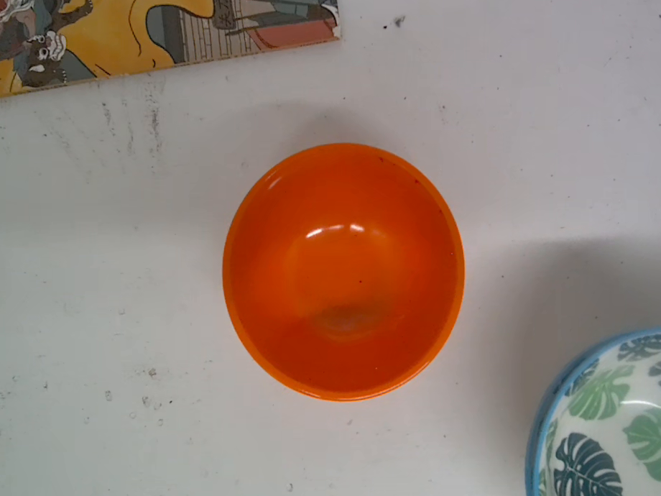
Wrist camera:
What's the camera depth reading for the orange bowl at <343, 270> (cm)? Digits only. 26.8
Report the depth value at the point at <118, 304>. Give it in cm. Digits only. 28.5
So how far away from us is the point at <108, 295> in this picture (cm)? Digits only. 28.6
